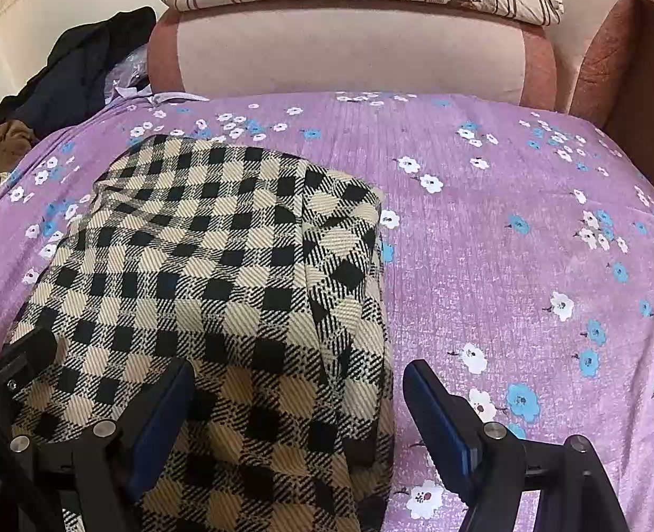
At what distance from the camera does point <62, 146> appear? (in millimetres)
385 mm.
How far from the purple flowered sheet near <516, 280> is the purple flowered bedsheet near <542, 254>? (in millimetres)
47 mm.
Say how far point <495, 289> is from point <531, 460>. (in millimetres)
174 mm.
